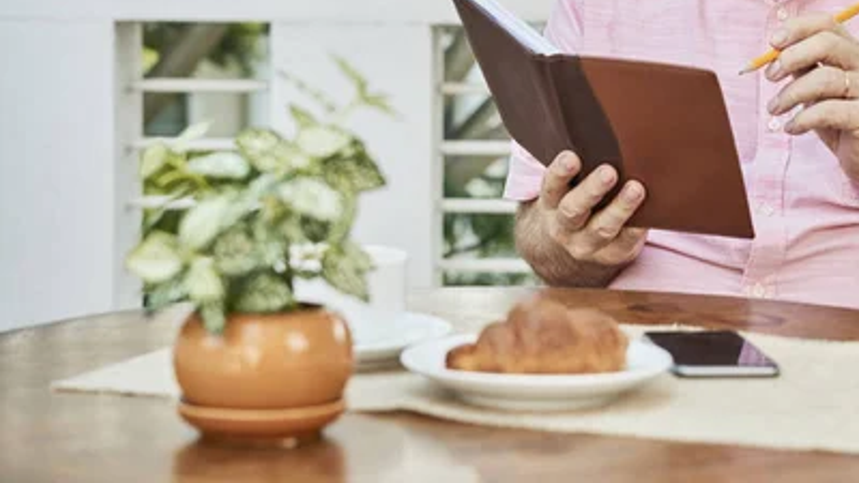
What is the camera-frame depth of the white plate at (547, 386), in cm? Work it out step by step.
Edge pixels: (401, 364), (668, 372)
True span across the line of sight ~ 19.7 cm
Span in the image = sqrt((668 - 401)**2 + (372 - 364)**2) = 267 px
Focal length ~ 1920 px
Depth = focal length * true span / span in the image = 1920 * 19.7 / 267 = 141.7 cm
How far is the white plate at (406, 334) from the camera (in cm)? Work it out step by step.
Edge pixels: (353, 346), (453, 329)
True span across the line of sight ~ 8.5 cm
Span in the image = sqrt((453 - 353)**2 + (346 - 329)**2) = 101 px
Depth = focal length * true span / span in the image = 1920 * 8.5 / 101 = 161.6 cm
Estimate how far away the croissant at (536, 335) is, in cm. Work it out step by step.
Edge pixels: (450, 350), (627, 348)
True span across the line of sight ~ 13.1 cm
Span in the image = sqrt((627 - 450)**2 + (350 - 348)**2) = 177 px
Depth = focal length * true span / span in the image = 1920 * 13.1 / 177 = 142.1 cm
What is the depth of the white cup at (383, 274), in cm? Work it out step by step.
Edge pixels: (384, 245), (384, 310)
True span across the line of sight ~ 5.4 cm
Span in the image = 310 - 245 = 65 px
Depth = focal length * true span / span in the image = 1920 * 5.4 / 65 = 159.5 cm
